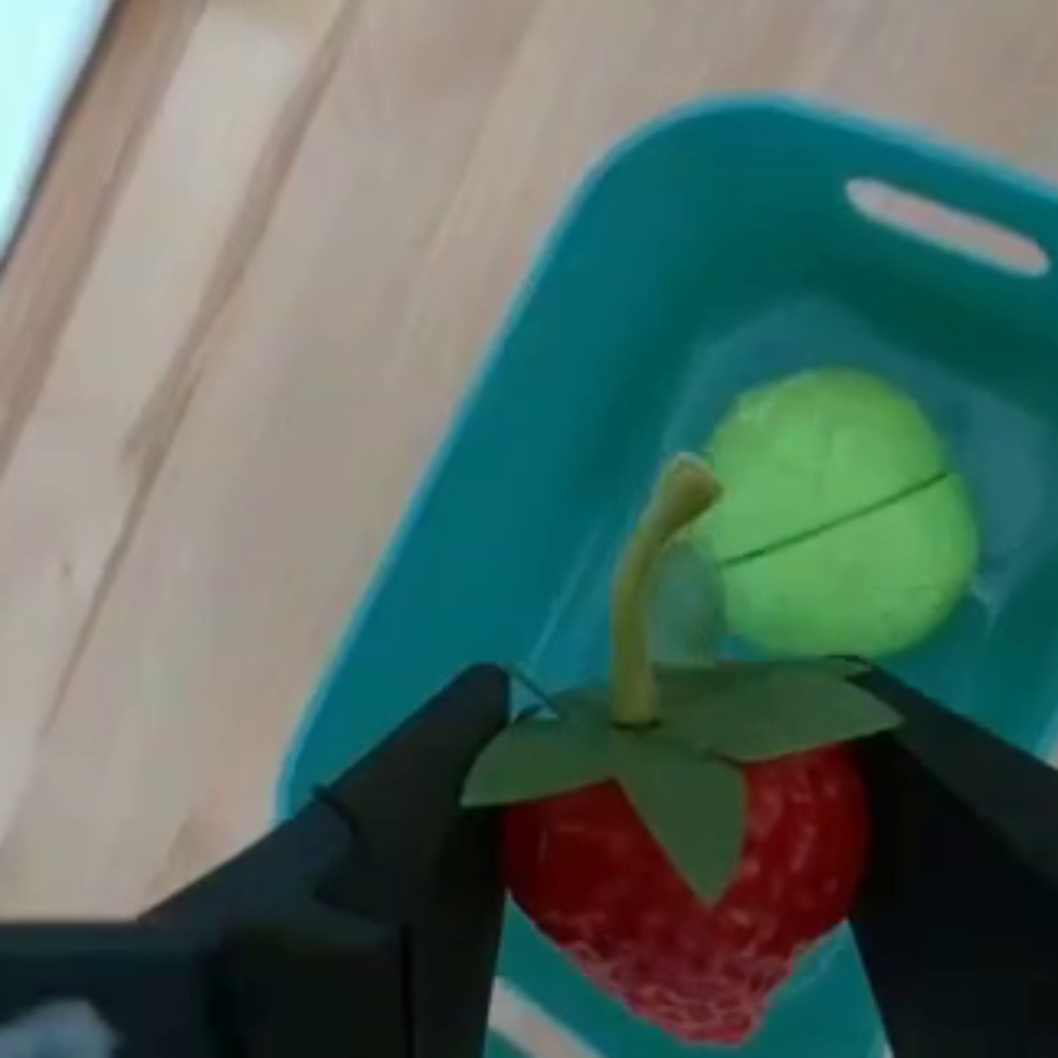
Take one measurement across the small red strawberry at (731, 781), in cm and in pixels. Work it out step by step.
Physical size: about 2.7 cm
Edge pixels: (593, 691), (862, 866)
Size in pixels = sqrt((862 - 593)^2 + (866 - 691)^2) = 321 px
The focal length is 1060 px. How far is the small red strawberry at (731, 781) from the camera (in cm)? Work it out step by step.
Depth = focal length * physical size / size in pixels = 1060 * 2.7 / 321 = 8.9 cm
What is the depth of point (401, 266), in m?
0.25
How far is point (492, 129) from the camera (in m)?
0.25
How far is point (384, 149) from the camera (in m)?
0.26
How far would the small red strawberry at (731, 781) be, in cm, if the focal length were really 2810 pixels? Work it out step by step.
Depth = focal length * physical size / size in pixels = 2810 * 2.7 / 321 = 23.6 cm
